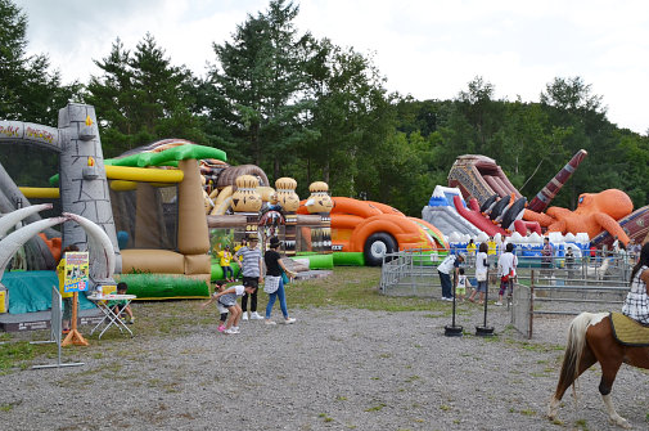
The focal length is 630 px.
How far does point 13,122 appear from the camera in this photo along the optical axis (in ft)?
40.8

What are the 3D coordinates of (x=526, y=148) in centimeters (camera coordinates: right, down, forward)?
(1430, -474, 4460)

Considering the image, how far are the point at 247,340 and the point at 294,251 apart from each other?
1064 cm

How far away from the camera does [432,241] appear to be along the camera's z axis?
22.3 meters

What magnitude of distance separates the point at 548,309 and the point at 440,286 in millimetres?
3211

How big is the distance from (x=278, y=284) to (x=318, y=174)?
2949 centimetres

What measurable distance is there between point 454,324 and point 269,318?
322cm

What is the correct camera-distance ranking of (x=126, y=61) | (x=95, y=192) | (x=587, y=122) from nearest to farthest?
(x=95, y=192), (x=126, y=61), (x=587, y=122)

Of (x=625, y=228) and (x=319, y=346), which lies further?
(x=625, y=228)

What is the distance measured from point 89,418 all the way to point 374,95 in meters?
35.3

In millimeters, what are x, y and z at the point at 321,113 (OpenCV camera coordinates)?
(-152, -6012, 37339)

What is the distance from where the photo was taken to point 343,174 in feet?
129

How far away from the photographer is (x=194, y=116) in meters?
32.8

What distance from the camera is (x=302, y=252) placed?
822 inches

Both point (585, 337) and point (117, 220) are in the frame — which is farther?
point (117, 220)

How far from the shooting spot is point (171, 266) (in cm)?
1409

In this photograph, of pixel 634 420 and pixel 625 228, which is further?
pixel 625 228

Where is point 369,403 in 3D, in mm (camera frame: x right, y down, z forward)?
(450, 1875, 6274)

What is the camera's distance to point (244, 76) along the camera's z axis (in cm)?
3459

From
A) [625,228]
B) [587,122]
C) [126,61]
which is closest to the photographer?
[625,228]

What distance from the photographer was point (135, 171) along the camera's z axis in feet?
46.3

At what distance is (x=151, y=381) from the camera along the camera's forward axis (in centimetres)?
705

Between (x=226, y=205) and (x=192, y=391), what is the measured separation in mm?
12359
